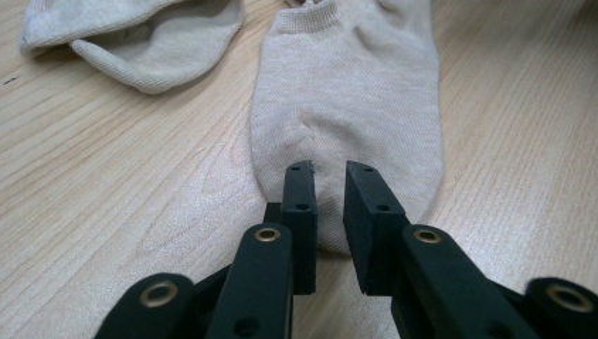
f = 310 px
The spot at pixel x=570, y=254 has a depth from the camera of 0.112 m.
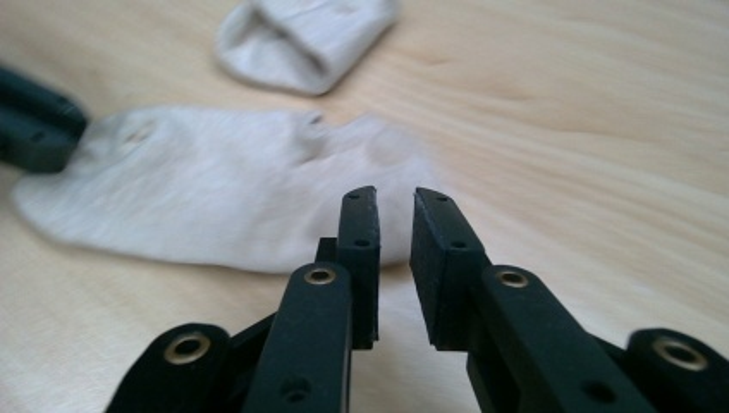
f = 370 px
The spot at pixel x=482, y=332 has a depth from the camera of 0.066 m.
